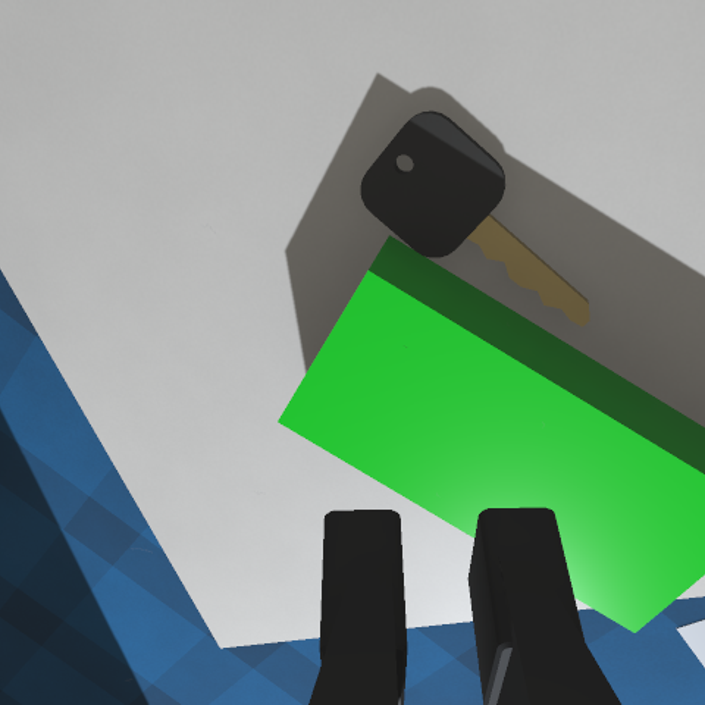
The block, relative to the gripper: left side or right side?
right

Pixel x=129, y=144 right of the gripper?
no

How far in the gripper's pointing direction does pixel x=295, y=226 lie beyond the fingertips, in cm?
approximately 8.0 centimetres

